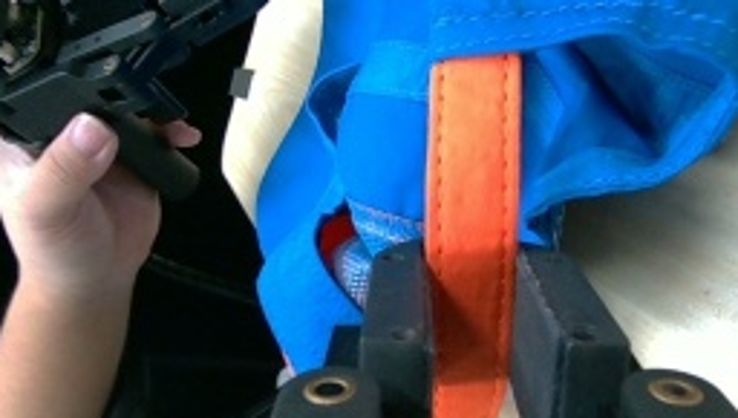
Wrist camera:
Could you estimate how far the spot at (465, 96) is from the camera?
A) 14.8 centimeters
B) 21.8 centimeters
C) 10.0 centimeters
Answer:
C
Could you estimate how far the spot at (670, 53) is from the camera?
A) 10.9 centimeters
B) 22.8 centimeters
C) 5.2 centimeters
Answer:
A
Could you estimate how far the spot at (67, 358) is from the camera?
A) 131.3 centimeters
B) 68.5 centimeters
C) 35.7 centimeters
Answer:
C
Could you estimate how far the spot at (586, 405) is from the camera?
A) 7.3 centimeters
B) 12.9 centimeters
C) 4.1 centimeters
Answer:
A
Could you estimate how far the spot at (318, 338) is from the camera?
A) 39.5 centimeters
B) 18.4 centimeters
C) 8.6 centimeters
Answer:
B
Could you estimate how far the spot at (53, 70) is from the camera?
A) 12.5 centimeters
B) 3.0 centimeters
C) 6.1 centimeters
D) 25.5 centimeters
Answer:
D
